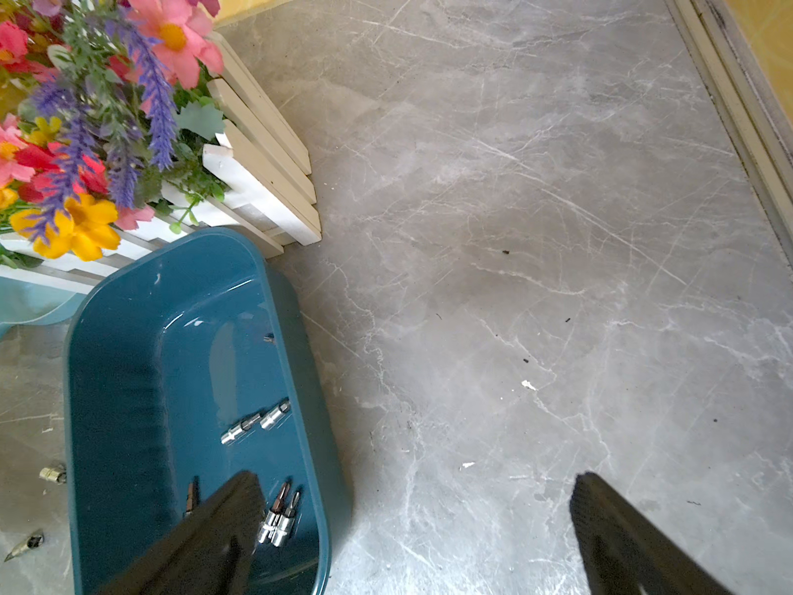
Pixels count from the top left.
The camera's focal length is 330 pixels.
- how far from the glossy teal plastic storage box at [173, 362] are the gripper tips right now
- About 0.293 meters.
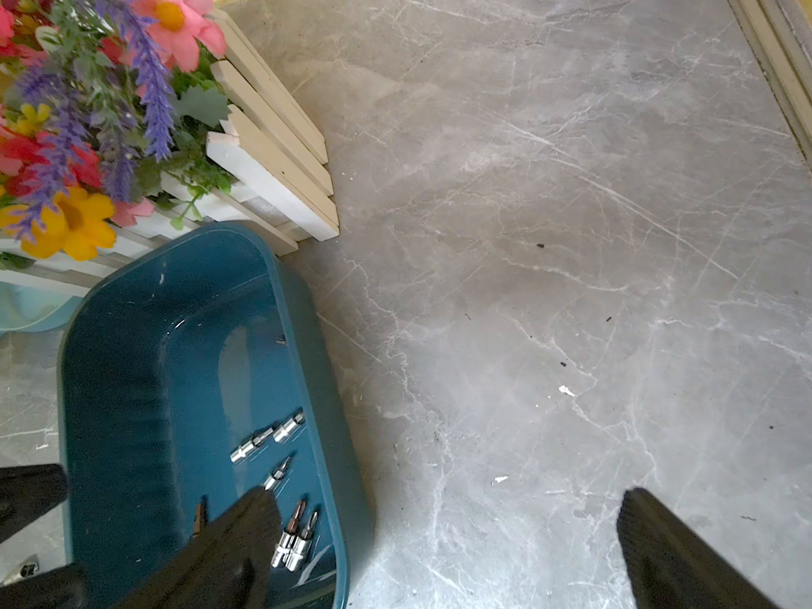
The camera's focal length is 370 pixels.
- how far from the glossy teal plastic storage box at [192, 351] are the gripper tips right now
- About 0.290 meters.
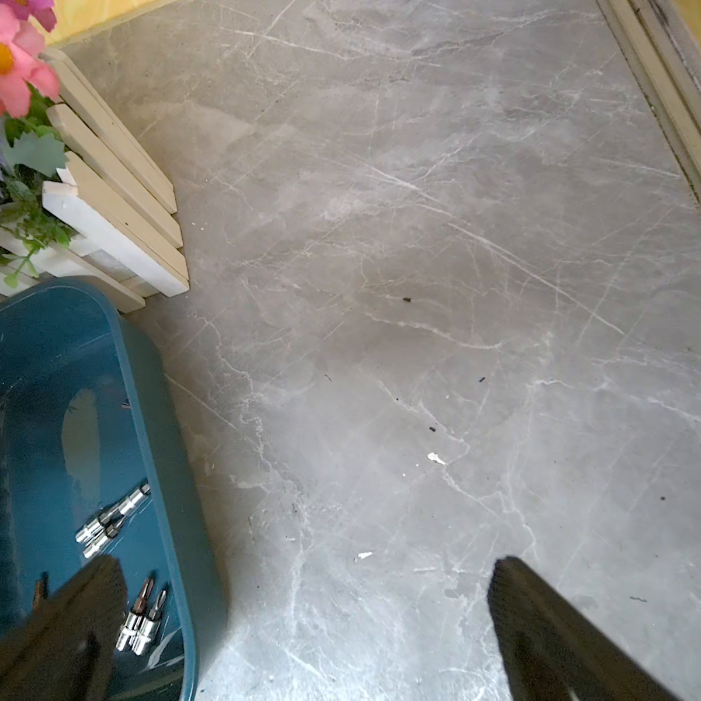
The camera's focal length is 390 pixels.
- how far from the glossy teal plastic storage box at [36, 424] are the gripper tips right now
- About 0.284 meters.
